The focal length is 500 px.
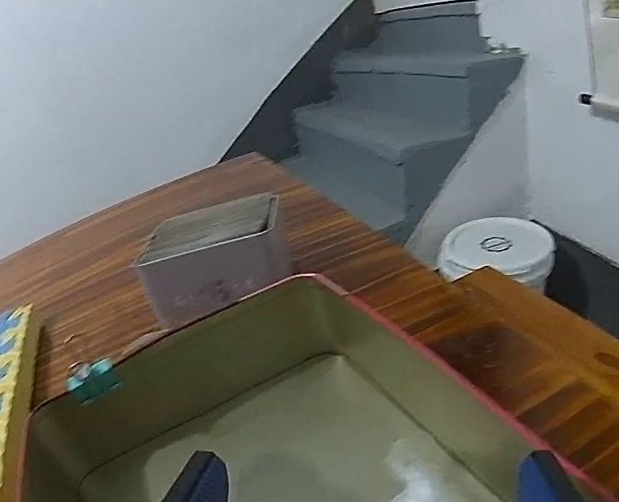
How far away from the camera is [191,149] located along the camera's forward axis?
1966 mm

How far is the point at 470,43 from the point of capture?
1.476 m

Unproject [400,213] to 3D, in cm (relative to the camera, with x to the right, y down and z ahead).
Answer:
(25.3, -11.0, 138.8)

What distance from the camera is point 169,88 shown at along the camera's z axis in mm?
1847

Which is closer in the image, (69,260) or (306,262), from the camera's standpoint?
(306,262)

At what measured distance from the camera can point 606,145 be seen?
1049mm

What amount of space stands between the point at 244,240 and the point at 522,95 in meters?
1.223

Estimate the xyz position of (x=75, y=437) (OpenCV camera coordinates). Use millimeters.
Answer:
(-131, 96, 237)

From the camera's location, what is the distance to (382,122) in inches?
63.06

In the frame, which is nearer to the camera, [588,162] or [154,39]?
[588,162]

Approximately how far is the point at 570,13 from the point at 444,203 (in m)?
0.644

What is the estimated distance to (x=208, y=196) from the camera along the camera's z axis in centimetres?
66.3

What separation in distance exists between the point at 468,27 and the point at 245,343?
1.525 m

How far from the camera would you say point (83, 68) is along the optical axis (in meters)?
1.696

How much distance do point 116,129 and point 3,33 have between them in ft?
2.132

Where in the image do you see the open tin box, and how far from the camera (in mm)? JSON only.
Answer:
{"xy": [187, 384], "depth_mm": 264}

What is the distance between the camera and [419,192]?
1346 mm

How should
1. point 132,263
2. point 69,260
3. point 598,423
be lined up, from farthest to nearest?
point 69,260, point 132,263, point 598,423
